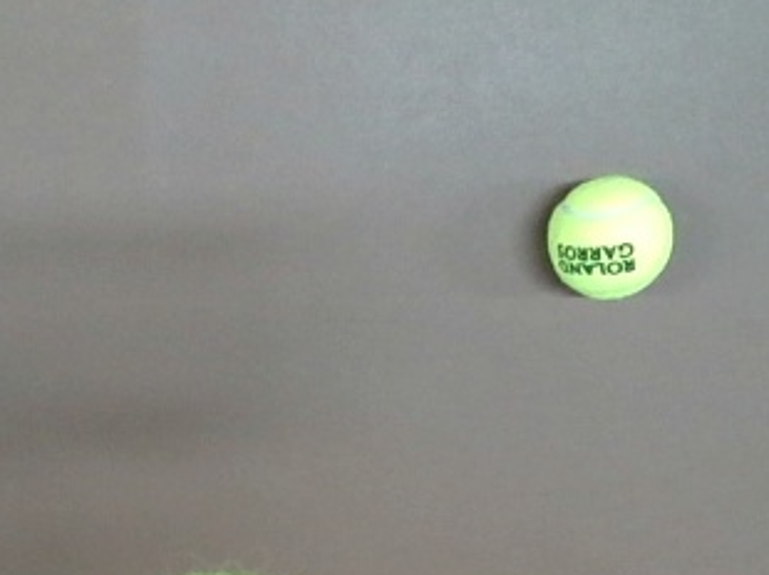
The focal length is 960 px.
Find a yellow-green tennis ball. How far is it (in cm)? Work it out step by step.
Position in the image: (608, 236)
Edges: (549, 237), (673, 237)
Apparent size = 673 - 549 = 124 px
Physical size: about 6.6 cm
Distance from the camera = focal length * physical size / apparent size = 960 * 6.6 / 124 = 51.1 cm
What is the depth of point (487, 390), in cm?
60.9
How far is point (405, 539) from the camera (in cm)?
63.9
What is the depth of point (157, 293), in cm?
59.8
